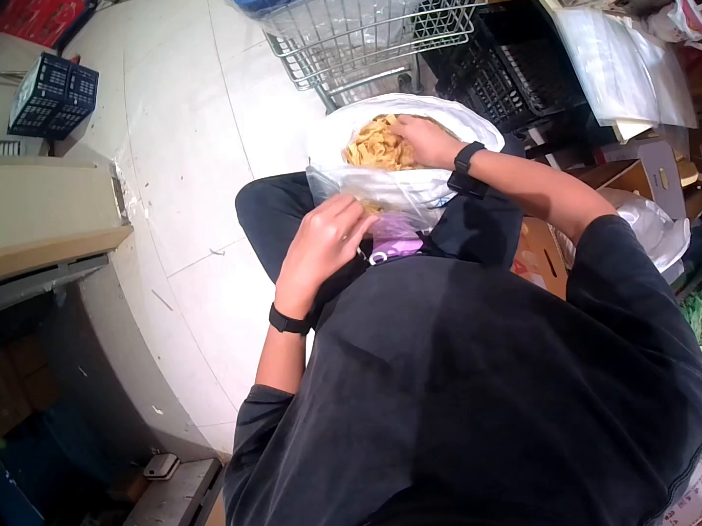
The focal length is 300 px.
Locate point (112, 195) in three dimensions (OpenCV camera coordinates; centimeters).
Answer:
(-117.9, -32.4, 109.5)

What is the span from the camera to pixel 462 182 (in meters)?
0.46

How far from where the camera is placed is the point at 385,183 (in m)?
0.52

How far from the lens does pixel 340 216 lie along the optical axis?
35.4 cm

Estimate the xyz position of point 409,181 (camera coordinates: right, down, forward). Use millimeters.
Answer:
(102, -145, 513)

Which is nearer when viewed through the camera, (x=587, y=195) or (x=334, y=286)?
(x=587, y=195)

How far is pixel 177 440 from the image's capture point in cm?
134.8

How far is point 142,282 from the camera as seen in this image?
1.20 m

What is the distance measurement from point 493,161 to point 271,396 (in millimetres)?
458

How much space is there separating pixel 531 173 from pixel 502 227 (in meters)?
0.23

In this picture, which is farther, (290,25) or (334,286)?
(334,286)

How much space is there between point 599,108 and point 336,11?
427 mm

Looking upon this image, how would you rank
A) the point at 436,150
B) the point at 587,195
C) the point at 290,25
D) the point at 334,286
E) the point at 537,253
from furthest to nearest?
the point at 537,253 → the point at 334,286 → the point at 436,150 → the point at 290,25 → the point at 587,195

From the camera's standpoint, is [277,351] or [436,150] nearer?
[277,351]

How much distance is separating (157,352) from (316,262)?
139.7 cm

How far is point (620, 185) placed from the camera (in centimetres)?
63.2

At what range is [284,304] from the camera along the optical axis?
0.39m

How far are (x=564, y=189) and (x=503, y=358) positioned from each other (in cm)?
21.6

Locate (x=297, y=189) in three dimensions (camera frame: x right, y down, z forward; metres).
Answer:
(-0.126, -0.168, 0.674)

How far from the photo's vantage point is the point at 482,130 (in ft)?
1.69

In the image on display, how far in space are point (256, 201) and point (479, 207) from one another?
46.0cm

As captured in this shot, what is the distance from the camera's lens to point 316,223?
35.5cm

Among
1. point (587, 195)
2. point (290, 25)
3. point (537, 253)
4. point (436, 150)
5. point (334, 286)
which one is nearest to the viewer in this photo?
point (587, 195)
